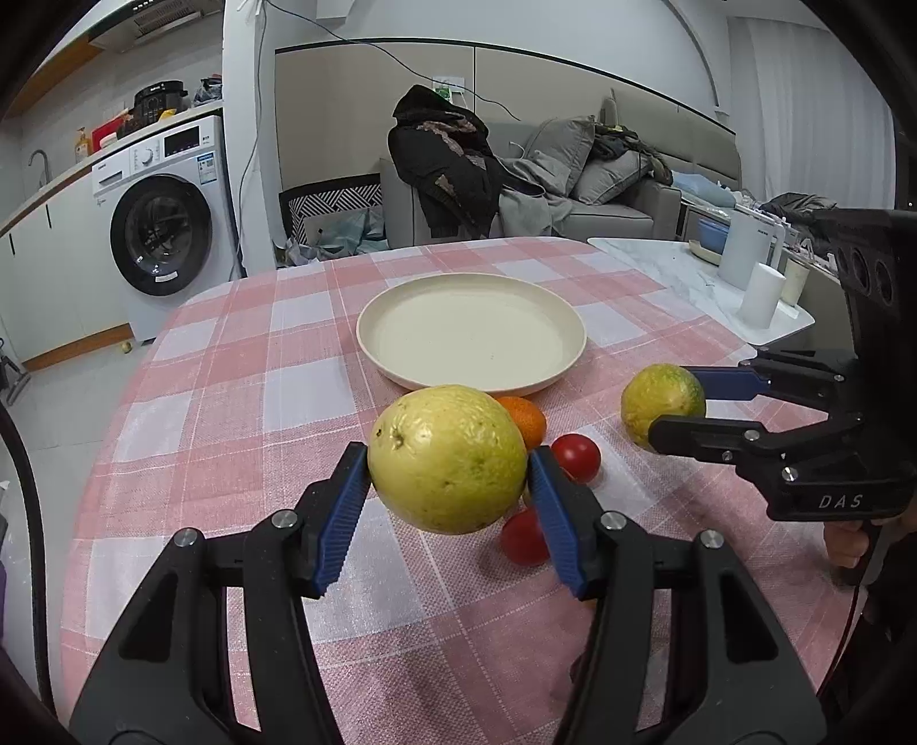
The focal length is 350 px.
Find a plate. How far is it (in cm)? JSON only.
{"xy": [485, 332], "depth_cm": 32.6}
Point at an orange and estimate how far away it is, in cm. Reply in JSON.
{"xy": [526, 415], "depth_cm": 19.8}
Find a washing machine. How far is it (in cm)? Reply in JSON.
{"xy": [183, 244], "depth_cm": 108.5}
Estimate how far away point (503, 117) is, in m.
1.691
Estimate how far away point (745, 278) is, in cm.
70.4
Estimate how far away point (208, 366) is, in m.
0.287
